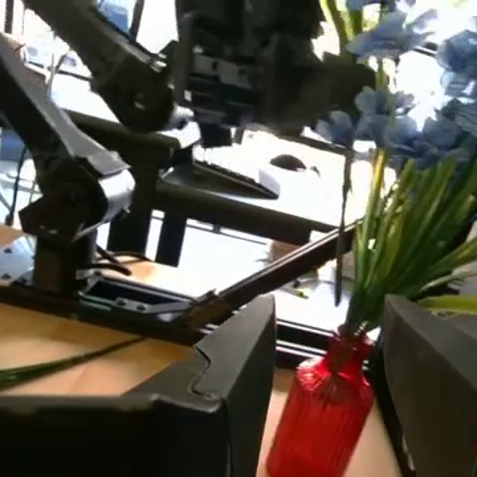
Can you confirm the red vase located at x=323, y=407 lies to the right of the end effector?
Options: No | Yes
Yes
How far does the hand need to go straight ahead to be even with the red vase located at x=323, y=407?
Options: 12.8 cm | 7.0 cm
12.8 cm
